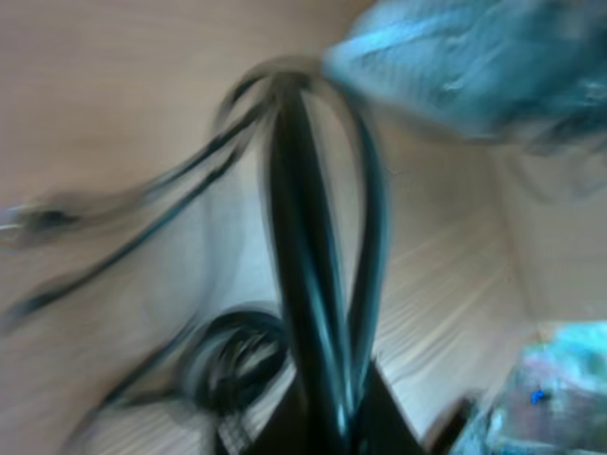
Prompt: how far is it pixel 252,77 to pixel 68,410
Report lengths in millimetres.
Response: 273 millimetres

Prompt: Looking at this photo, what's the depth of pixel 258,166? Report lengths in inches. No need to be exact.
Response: 14 inches

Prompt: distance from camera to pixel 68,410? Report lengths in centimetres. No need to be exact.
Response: 24 centimetres

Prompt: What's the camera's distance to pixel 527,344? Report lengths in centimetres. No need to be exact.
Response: 74 centimetres

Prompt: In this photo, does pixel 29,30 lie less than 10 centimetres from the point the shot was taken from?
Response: nope

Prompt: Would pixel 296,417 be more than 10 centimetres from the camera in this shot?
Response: nope

